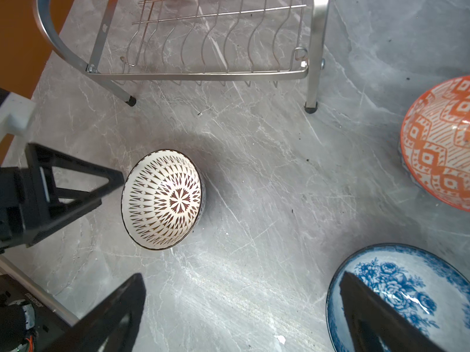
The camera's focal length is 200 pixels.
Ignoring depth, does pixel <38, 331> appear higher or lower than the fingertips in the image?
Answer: Lower.
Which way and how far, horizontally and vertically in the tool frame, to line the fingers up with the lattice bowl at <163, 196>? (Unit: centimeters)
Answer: 11.3 centimetres to the left, 7.5 centimetres down.
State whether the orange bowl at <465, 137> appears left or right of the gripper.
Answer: Right.
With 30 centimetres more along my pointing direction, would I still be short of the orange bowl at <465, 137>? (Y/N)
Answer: N.
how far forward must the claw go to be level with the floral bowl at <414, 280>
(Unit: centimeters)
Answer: 6.3 centimetres.
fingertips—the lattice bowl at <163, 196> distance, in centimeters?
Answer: 23.0 centimetres.
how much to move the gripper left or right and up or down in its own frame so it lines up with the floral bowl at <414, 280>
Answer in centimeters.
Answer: 16.9 centimetres to the right, 8.9 centimetres down.
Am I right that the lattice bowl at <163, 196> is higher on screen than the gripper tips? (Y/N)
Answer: Y.
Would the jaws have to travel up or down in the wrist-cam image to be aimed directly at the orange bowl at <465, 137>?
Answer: Up.
